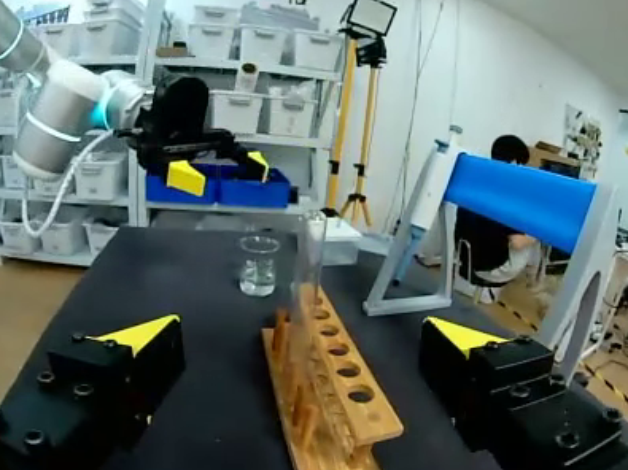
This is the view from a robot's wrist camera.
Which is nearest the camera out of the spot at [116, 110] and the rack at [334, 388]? The rack at [334, 388].
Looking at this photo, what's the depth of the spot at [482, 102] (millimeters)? Approximately 2774 mm.
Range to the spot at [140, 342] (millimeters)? Approximately 77 mm.
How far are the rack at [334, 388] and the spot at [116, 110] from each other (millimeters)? Approximately 444 mm.
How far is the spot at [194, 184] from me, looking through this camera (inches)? Approximately 12.1 in.
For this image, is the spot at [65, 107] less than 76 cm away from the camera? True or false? True.
